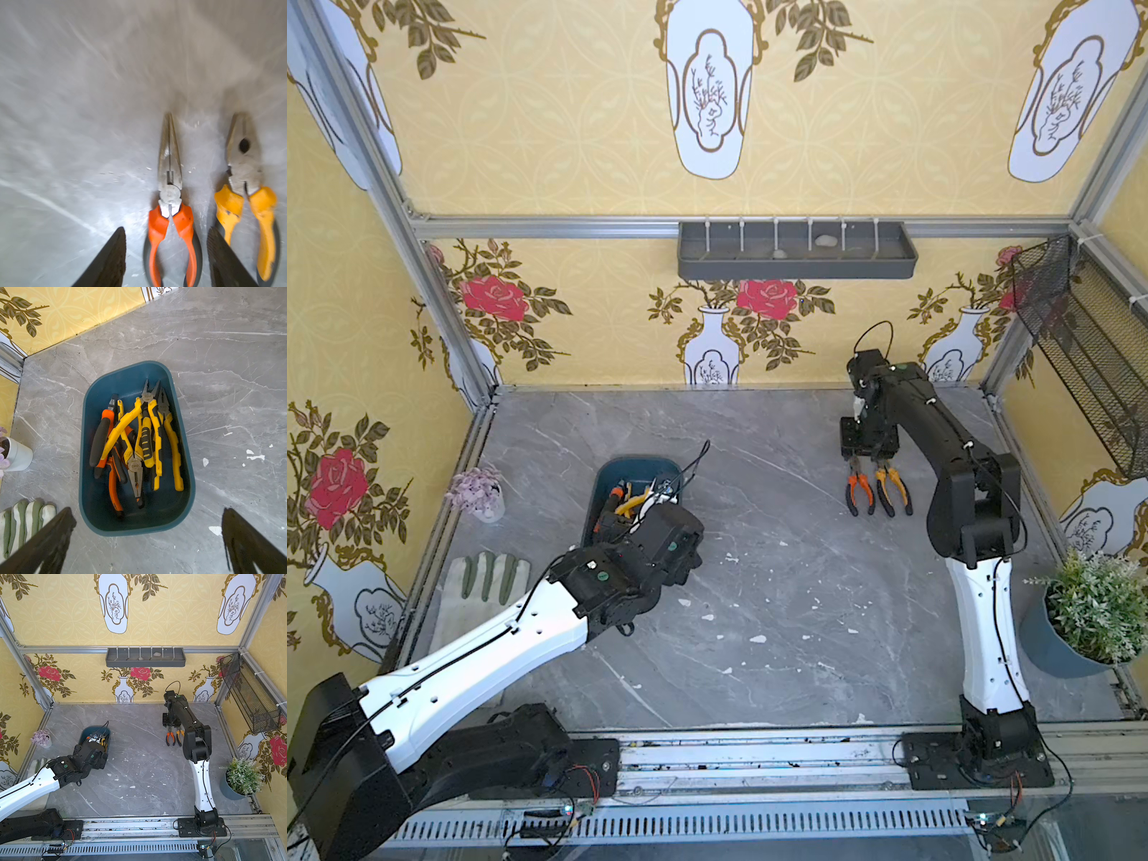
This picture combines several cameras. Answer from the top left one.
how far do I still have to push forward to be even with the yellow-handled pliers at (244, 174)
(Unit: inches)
~1.3 inches

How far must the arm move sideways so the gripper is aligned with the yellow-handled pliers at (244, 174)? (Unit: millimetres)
58 millimetres to the right

